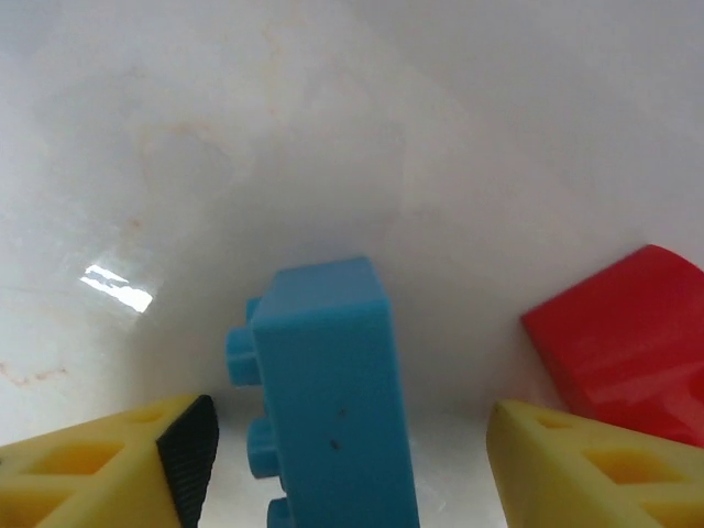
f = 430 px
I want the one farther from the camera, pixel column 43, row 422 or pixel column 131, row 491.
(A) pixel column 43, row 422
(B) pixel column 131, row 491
(A) pixel column 43, row 422

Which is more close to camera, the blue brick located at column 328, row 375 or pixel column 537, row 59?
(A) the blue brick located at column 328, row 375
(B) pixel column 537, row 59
(A) the blue brick located at column 328, row 375

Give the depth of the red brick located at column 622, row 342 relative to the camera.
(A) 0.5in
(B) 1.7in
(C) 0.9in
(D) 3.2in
(D) 3.2in

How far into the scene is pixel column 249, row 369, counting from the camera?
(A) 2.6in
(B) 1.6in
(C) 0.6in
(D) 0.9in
(A) 2.6in

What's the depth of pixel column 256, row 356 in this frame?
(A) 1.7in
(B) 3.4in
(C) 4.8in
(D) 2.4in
(D) 2.4in

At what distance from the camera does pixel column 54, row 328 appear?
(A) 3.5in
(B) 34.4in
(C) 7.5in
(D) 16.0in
(A) 3.5in

